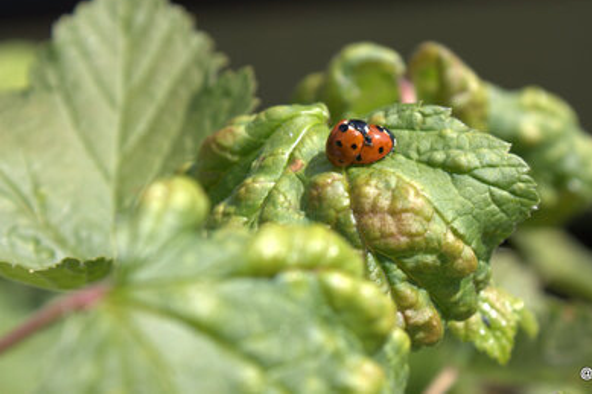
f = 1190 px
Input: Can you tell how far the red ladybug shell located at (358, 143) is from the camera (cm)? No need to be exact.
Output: 12
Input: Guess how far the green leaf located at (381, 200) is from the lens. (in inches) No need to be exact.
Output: 5
